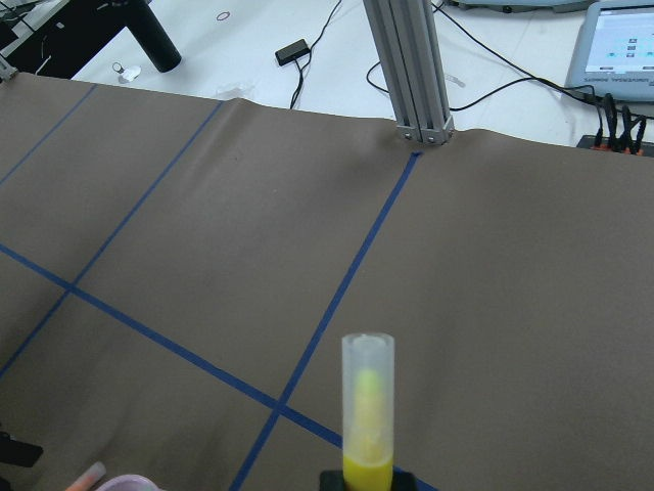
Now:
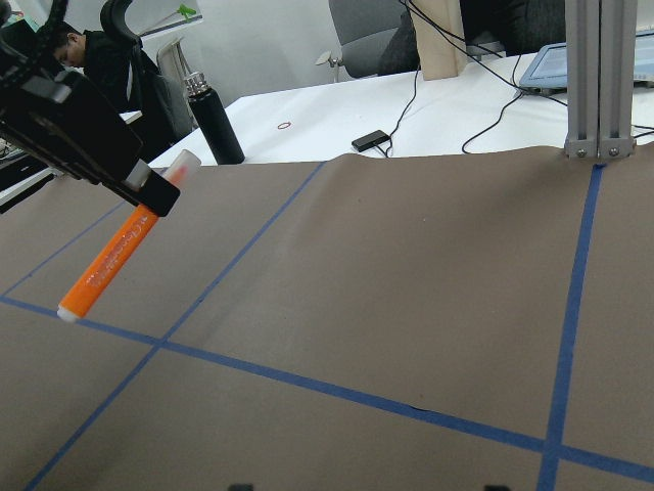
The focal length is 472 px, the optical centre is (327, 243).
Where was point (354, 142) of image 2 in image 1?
[277, 53]
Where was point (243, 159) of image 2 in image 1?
[179, 61]
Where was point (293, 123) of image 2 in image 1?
[232, 13]
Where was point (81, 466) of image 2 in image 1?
[14, 383]
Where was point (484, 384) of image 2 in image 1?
[260, 353]
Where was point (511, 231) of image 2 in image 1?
[329, 215]
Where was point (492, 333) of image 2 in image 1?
[279, 312]
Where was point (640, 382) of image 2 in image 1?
hidden
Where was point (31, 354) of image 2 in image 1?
out of view
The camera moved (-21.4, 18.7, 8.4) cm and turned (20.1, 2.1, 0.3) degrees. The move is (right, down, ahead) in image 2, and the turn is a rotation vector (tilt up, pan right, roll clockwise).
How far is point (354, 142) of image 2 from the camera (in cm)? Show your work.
In image 1: (277, 53)
Lens distortion: small
Without the rotation = (277, 53) rotated by (-20.1, -2.1, -0.3) degrees = (263, 228)
Shift in x = 263 − 354 = -91 px
Pixels from centre = 263 − 327 = -64 px
Depth = (focal length × move right − pixels from centre × move ahead) / shift = (472 × (-21.4) − (-64) × 8.4) / (-91) = (-10100.8 − (-537.6)) / (-91) = -9563.2 / (-91) = 105.1 cm
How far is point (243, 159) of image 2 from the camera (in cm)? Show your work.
In image 1: (179, 61)
Lens distortion: small
Without the rotation = (179, 61) rotated by (-20.1, -2.1, -0.3) degrees = (170, 235)
Shift in y = 235 − 159 = 76 px
Pixels from centre = 235 − 243 = -8 px
Depth = (focal length × move down − pixels from centre × move ahead) / shift = (472 × 18.7 − (-8) × 8.4) / 76 = (8826.4 − (-67.2)) / 76 = 8893.6 / 76 = 117.0 cm
